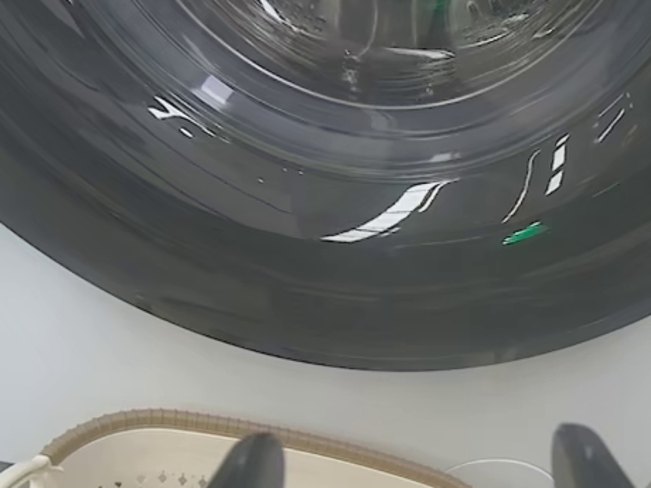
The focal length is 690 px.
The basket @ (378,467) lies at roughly 43.9cm from the camera.
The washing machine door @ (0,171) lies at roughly 35.4cm from the camera.
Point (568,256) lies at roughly 33.2cm from the camera.
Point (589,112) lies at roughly 33.8cm from the camera.
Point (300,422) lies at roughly 46.4cm from the camera.
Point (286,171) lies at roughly 35.6cm from the camera.
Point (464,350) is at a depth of 36.0cm.
